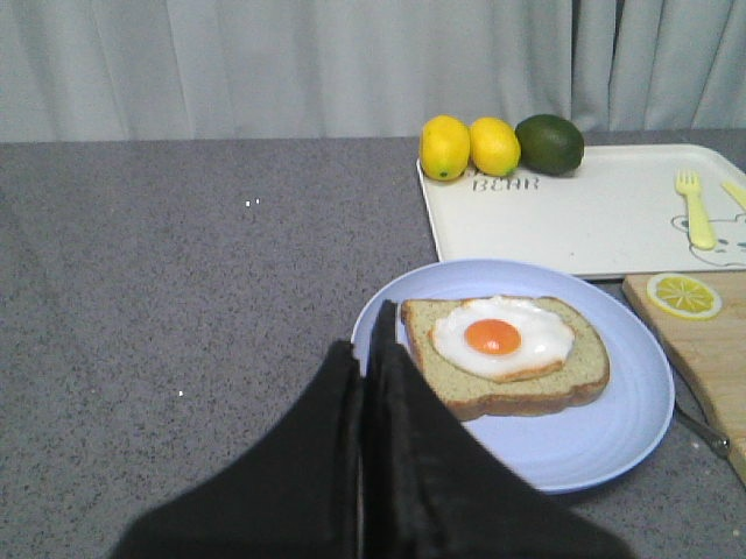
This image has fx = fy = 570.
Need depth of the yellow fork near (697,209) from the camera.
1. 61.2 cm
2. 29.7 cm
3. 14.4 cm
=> 1
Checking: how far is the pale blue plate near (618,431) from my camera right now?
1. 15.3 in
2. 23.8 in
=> 1
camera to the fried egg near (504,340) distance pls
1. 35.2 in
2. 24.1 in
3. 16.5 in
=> 3
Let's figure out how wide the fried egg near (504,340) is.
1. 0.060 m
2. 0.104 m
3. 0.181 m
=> 2
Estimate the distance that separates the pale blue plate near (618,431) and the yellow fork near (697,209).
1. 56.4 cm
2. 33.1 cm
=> 2
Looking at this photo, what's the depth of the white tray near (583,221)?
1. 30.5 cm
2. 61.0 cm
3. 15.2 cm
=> 2
